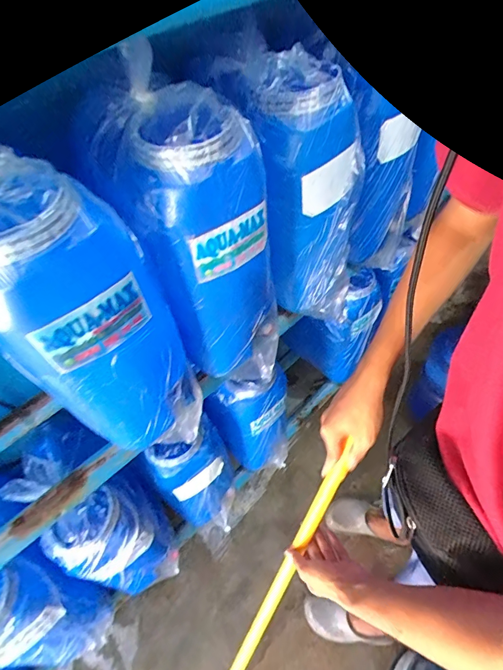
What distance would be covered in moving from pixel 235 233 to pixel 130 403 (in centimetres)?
26.9

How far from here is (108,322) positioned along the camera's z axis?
41.8cm

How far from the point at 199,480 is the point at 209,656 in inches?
21.10

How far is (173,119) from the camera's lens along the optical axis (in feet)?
1.308

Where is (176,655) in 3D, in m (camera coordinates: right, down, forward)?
(-0.202, 0.860, 1.023)

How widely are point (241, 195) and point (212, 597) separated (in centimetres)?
114.8

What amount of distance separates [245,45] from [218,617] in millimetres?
1320

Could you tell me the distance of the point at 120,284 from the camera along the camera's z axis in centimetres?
41.0

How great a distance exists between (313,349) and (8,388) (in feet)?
2.517

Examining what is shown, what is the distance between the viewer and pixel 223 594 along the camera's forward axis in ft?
3.686

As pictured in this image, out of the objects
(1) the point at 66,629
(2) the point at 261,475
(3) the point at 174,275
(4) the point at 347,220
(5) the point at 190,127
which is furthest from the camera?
(2) the point at 261,475

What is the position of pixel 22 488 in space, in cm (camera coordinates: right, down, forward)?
(-43.3, 29.0, 72.1)

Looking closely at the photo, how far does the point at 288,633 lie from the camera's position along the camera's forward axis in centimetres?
105.0

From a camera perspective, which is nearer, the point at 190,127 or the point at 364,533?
the point at 190,127

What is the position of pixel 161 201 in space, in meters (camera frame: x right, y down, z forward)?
(-0.100, -0.148, 0.422)

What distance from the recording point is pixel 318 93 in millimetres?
488

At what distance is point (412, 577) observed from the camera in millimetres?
559

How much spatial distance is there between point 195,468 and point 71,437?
0.266 m

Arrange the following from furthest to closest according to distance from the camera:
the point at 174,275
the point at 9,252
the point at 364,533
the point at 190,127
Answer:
the point at 364,533 > the point at 174,275 > the point at 190,127 > the point at 9,252

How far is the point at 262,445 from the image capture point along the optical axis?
39.57 inches

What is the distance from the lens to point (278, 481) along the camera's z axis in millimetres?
1302

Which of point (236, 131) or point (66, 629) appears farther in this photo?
point (66, 629)

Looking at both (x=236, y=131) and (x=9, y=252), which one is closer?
(x=9, y=252)
